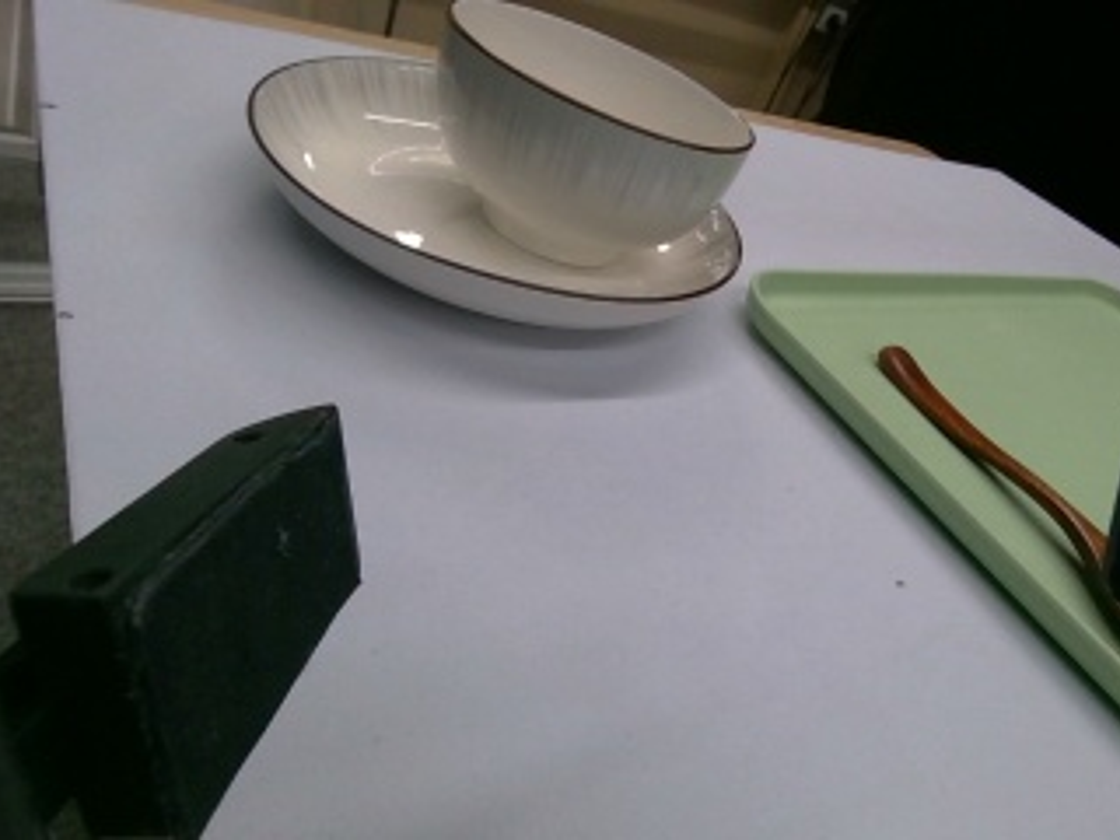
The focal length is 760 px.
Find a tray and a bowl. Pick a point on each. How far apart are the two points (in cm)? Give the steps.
Tray: pixel (1044, 351), depth ≈ 41.5 cm
Bowl: pixel (596, 145), depth ≈ 23.2 cm
Difference across the image ≈ 23.7 cm
Depth difference = 41.5 - 23.2 = 18.3 cm
Straight-line distance = √(difference across the image² + depth difference²) = √(23.7² + 18.3²) = 29.9 cm
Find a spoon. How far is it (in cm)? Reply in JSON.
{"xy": [901, 369], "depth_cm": 32.1}
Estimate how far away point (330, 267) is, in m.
0.253
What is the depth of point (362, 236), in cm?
21.8
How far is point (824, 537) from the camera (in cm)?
23.4
